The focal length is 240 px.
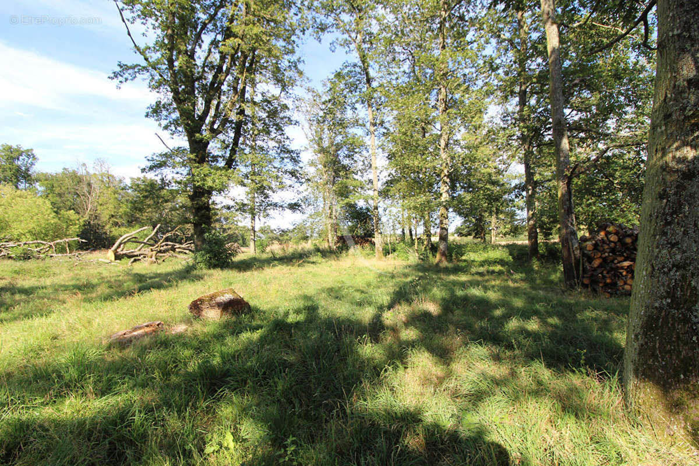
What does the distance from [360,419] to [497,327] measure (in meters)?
3.09

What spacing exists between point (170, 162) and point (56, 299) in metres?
7.27

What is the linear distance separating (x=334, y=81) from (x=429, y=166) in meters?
8.27

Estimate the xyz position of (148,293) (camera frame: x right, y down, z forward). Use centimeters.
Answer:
(-538, 162, 632)

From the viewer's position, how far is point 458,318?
14.8 ft

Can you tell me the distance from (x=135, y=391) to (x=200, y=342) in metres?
1.11

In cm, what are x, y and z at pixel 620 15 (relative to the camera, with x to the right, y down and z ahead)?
(546, -438, 474)

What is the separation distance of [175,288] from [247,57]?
1199 cm

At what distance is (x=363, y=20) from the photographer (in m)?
13.8

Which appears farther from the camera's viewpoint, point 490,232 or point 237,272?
point 490,232

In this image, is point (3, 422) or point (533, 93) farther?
point (533, 93)

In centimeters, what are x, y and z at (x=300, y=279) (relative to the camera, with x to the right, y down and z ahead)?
(-171, 163, 818)

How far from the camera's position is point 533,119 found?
939 cm

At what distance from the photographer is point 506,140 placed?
10.5m

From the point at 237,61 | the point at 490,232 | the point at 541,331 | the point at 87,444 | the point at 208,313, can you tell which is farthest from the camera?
the point at 490,232

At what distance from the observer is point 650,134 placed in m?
2.20

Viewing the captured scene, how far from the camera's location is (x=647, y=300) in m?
2.11

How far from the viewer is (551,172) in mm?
13273

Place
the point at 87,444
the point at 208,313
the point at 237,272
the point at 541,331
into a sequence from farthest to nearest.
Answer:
the point at 237,272
the point at 208,313
the point at 541,331
the point at 87,444

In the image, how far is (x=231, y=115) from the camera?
11578mm

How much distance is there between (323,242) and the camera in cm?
2250

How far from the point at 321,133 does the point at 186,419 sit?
74.8 feet
